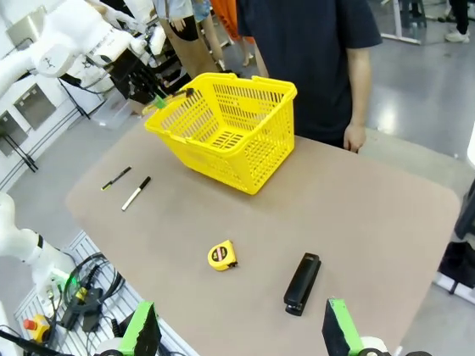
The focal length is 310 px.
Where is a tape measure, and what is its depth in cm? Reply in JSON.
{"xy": [222, 258], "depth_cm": 65.9}
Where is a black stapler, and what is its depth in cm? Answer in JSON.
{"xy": [299, 288], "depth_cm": 54.4}
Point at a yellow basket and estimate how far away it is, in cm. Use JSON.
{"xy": [230, 131], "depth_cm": 94.2}
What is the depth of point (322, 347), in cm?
49.9
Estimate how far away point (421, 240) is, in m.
0.547
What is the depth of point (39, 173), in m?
3.371
